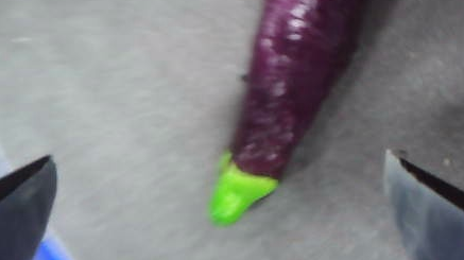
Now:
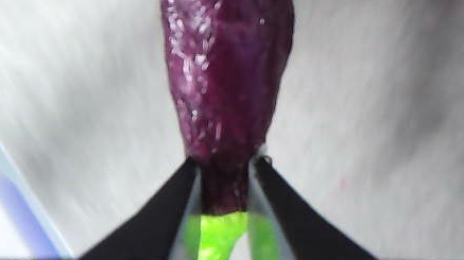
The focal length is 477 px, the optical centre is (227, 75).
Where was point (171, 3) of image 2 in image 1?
moved
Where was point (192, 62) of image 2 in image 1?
moved
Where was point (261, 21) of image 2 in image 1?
moved
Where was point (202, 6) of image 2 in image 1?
moved
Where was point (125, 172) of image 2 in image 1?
out of view
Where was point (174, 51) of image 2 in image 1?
moved
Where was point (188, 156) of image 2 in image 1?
on the gripper
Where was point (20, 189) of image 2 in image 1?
out of view
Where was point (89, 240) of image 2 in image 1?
out of view
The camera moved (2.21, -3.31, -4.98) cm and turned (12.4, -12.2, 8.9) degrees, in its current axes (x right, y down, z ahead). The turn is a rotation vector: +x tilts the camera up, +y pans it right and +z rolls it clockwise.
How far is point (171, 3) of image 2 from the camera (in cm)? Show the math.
In image 1: it moved, so can't triangulate
Depth ~ 11.3 cm
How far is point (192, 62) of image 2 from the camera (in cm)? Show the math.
In image 1: it moved, so can't triangulate
Depth ~ 11.4 cm
